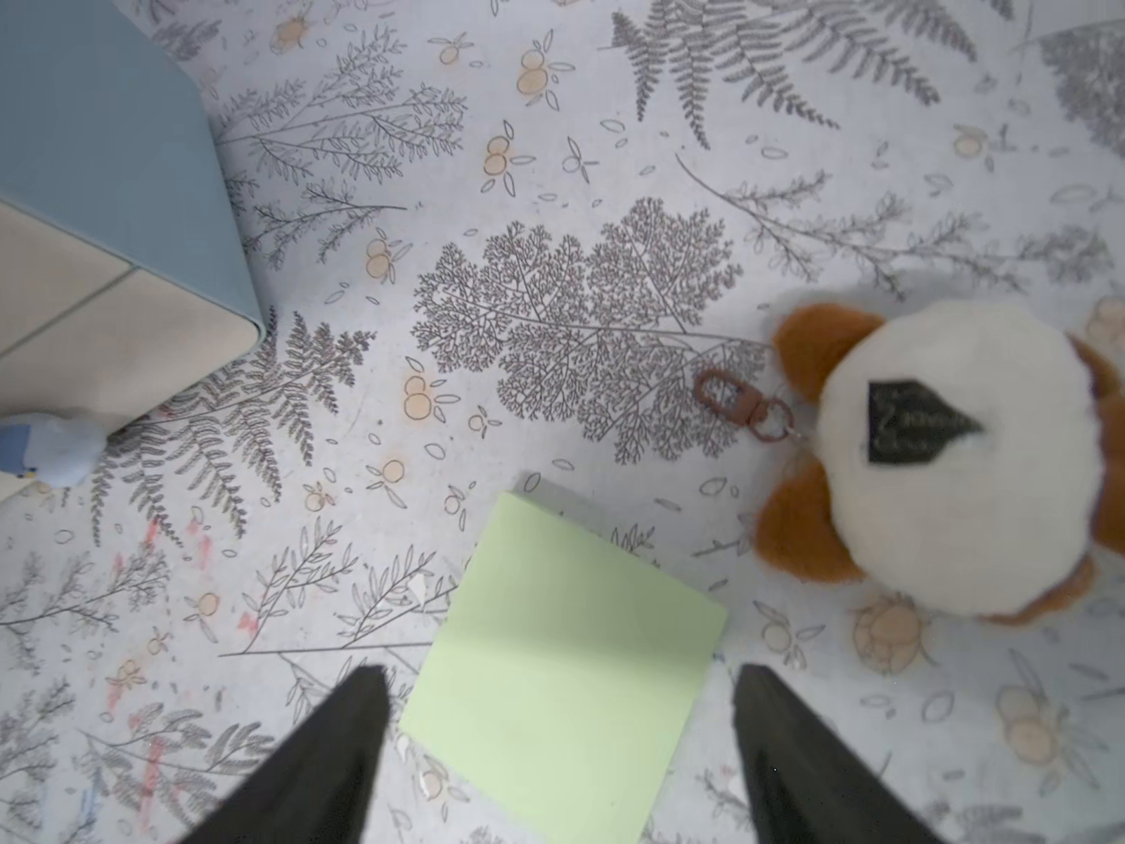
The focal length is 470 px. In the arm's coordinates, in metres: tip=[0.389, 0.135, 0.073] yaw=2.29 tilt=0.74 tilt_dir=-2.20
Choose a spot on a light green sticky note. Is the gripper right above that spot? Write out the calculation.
Light green sticky note: pixel (569, 657)
Going straight down, the gripper lands at: (599, 643)
Gap right in the image ≈ -0.010 m
Gap up in the image ≈ -0.003 m
Image right, in the arm's axes = (cos(yaw), sin(yaw)) = (cos(2.29), sin(2.29)) = (-0.659, 0.752)
Image up, in the arm's axes = (-sin(yaw), cos(yaw)) = (-0.752, -0.659)
Move = gap right × image right + gap up × image up = -0.010 × (-0.659, 0.752) + (-0.003) × (-0.752, -0.659) = (0.009, -0.006) m
Goal = tip + move = (0.389, 0.135) + (0.009, -0.006) = (0.398, 0.129) m
Length of the move = √(0.009² + (-0.006)²) = 0.011 m
Lined up (within 0.02 m)? 0.011 < 0.02, so yes
